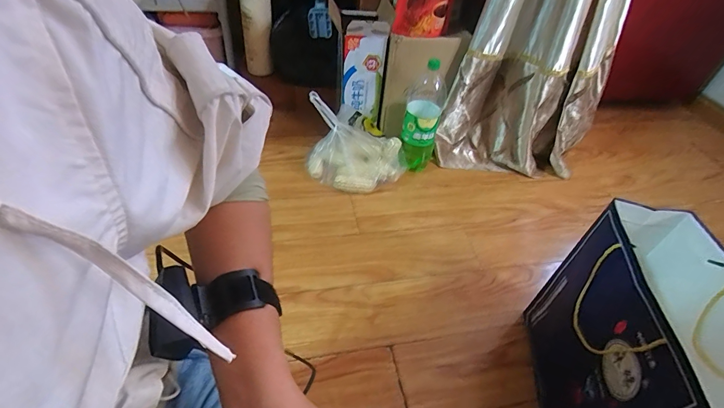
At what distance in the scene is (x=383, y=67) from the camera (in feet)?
3.552

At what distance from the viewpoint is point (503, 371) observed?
0.764m

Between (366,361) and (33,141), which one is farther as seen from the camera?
(366,361)

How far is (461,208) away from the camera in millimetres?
1081

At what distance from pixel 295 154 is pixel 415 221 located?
17.35 inches

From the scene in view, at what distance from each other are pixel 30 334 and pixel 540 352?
82.1 centimetres

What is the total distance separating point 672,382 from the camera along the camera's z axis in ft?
1.690

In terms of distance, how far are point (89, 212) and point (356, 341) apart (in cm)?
66.8

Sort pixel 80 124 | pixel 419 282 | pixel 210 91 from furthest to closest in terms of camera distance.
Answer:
pixel 419 282, pixel 210 91, pixel 80 124

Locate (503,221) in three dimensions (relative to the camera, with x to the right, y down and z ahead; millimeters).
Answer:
(392, 48, 1068)

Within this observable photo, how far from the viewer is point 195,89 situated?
0.265 metres

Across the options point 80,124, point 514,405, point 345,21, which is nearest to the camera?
point 80,124

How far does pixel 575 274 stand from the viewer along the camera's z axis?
0.701 m

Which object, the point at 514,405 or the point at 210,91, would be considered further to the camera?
the point at 514,405

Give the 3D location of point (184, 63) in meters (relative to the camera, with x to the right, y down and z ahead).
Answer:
(-0.121, -0.095, 0.261)

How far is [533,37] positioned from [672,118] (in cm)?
86.7

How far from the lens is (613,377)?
0.530 m

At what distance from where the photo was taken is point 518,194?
45.42 inches

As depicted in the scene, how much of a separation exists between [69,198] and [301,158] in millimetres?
1030

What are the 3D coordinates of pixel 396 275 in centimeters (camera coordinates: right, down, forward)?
(8.0, 16.5, 89.3)

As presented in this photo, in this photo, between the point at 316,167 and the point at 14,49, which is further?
the point at 316,167

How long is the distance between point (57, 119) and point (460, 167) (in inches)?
44.41

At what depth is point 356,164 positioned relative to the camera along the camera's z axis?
1.092 m
